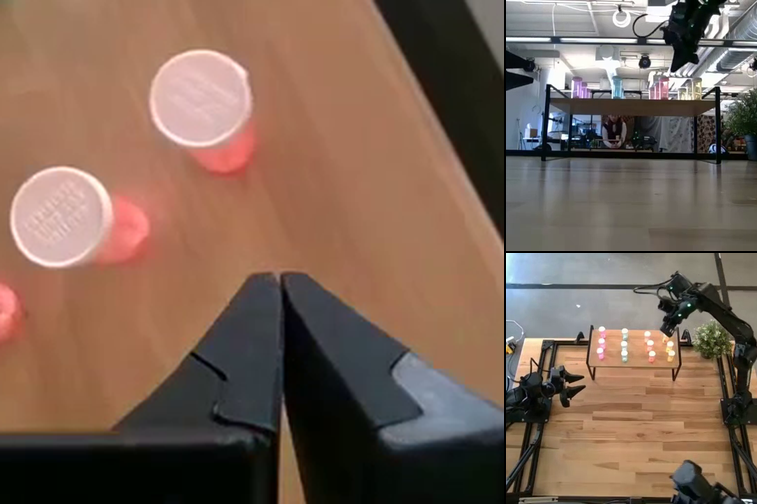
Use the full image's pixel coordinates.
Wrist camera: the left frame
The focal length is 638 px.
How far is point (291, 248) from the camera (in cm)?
21.8
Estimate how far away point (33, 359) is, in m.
0.222
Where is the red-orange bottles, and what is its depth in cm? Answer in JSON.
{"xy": [199, 100], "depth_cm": 16.4}
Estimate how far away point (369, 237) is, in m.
0.215
